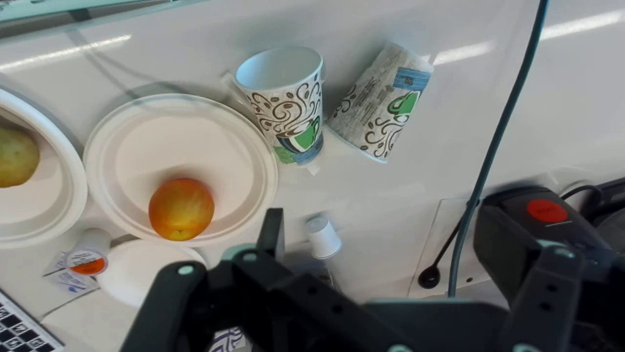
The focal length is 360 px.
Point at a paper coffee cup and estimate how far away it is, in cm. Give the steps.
Location: (369, 118)
Edge pixels: (353, 145), (412, 53)
Apparent size = √((412 − 353)² + (145 − 53)²) = 109 px
Physical size ≈ 11.0 cm
Depth = focal length × physical size ÷ apparent size = 360 × 11.0 ÷ 109 = 36.3 cm
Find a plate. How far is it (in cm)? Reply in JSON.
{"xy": [172, 136], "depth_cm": 42.2}
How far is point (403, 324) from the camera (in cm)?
8.7
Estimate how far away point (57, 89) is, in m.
0.377
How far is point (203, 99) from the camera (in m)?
0.394
